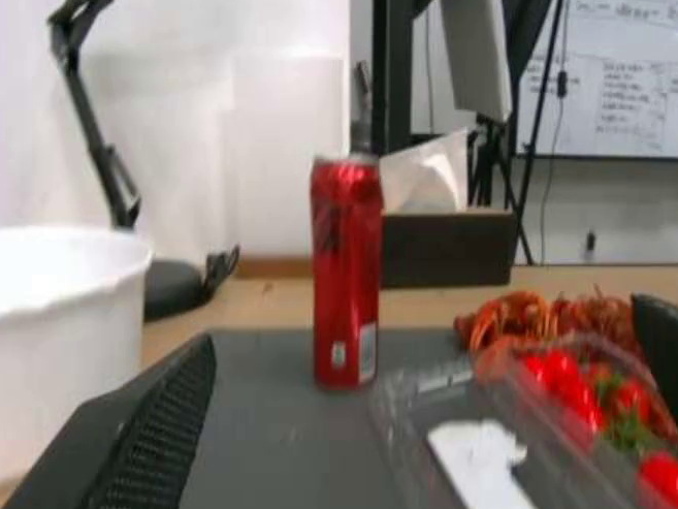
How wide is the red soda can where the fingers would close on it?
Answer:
5.3 cm
